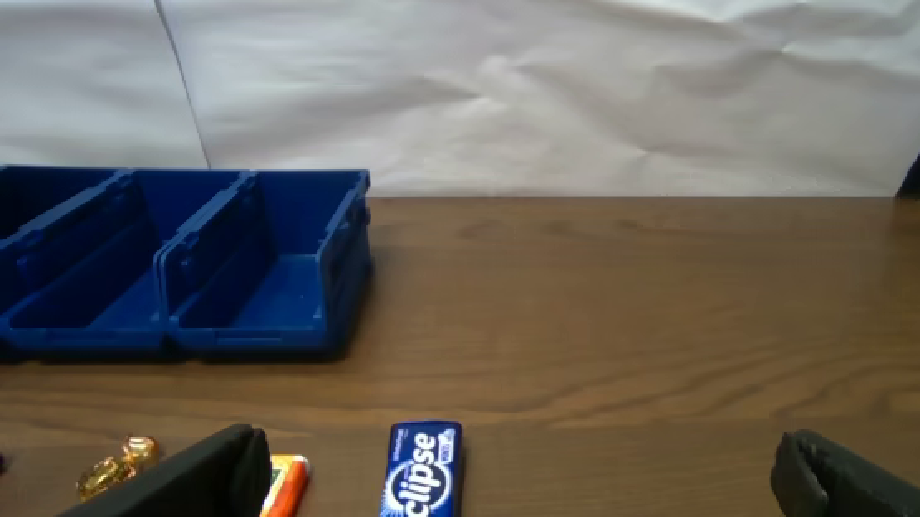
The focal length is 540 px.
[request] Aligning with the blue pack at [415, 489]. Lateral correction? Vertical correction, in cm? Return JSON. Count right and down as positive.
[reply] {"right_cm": -5.6, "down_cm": 14.3}
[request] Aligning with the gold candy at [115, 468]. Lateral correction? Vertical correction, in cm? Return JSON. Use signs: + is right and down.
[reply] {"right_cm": -21.4, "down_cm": 14.9}
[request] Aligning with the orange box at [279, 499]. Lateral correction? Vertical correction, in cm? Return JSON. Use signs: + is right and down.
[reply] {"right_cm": -4.2, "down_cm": 0.4}
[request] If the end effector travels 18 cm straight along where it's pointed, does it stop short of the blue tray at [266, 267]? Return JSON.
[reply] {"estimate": true}
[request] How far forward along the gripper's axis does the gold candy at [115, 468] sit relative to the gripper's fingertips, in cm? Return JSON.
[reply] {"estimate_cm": 11.6}
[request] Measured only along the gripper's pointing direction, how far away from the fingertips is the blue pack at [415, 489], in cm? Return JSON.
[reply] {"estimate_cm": 10.2}
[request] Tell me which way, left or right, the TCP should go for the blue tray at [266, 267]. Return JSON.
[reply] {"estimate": "left"}
